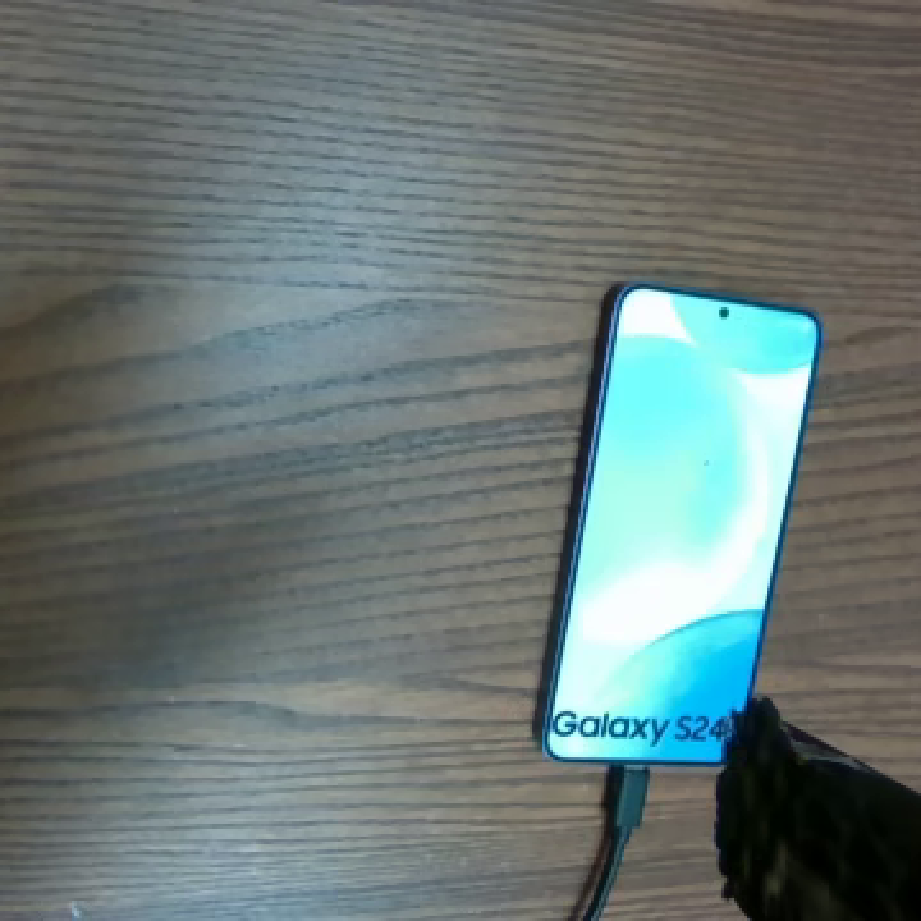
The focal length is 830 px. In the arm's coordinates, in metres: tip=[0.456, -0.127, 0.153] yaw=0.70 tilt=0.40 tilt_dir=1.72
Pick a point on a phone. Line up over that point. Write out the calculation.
Phone: at (704, 382)
Going straight down, the gripper lands at: (223, 511)
Error right in the picture ≈ 0.151 m
Error up in the picture ≈ 0.040 m
Picture right, in the arm's axes = (cos(yaw), sin(yaw)) = (cos(0.70), sin(0.70)) = (0.765, 0.644)
Picture up, in the arm's axes = (-sin(yaw), cos(yaw)) = (-0.644, 0.765)
Move = error right · picture right + error up · picture up = 0.151 · (0.765, 0.644) + 0.040 · (-0.644, 0.765) = (0.090, 0.128) m
Target = tip + move = (0.456, -0.127) + (0.090, 0.128) = (0.546, 0.001) m
Distance to move = √(0.090² + 0.128²) = 0.156 m
Already lined up (within 0.02 m)? 0.156 ≥ 0.02, so no
